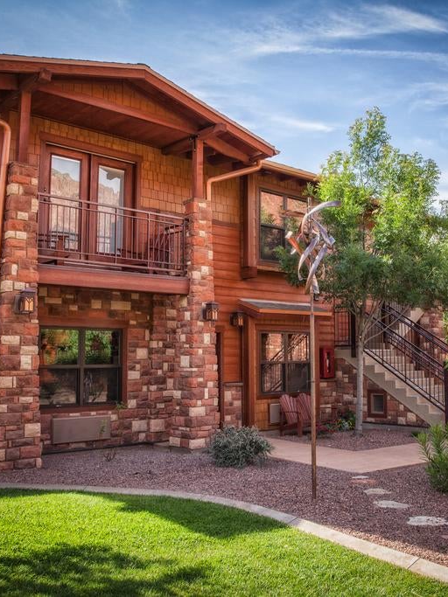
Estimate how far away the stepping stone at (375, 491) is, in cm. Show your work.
Opposite edges: (364, 492), (389, 491)
Actual span ≈ 33.1 cm
Apparent span = √((389 - 364)² + (492 - 491)²) = 25 px
Focal length ≈ 550 px
Distance = focal length × actual span / apparent span = 550 × 33.1 / 25 = 728.2 cm
